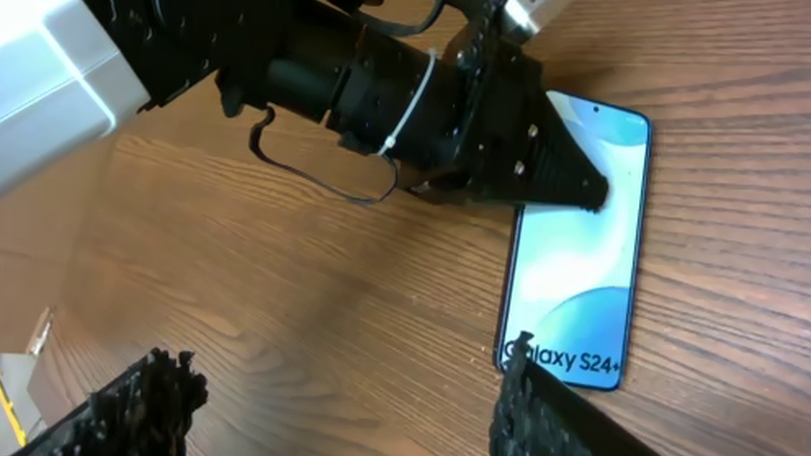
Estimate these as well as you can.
The left-right offset of the phone at (574,285) with respect to the end effector is 0.128 m right.
In the gripper's forward direction, the gap from the tips to the phone at (574,285) measures 0.181 m.
